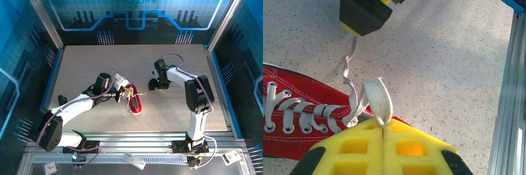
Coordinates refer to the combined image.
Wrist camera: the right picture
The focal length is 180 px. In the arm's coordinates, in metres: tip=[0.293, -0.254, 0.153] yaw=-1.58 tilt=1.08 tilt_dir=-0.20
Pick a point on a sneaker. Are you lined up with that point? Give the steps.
Sneaker: at (290, 86)
Where the gripper would land if lowered straight down: (383, 130)
Error right in the image ≈ -0.066 m
Error up in the image ≈ 0.059 m
Image right, in the arm's axes = (cos(yaw), sin(yaw)) = (cos(-1.58), sin(-1.58)) = (-0.009, -1.000)
Image up, in the arm's axes = (-sin(yaw), cos(yaw)) = (1.000, -0.009)
Move = error right × image right + error up × image up = -0.066 × (-0.009, -1.000) + 0.059 × (1.000, -0.009) = (0.060, 0.065) m
Target = tip + move = (0.293, -0.254) + (0.060, 0.065) = (0.353, -0.189) m
Length of the move = √(0.060² + 0.065²) = 0.088 m
Lined up (within 0.02 m)? 0.088 ≥ 0.02, so no
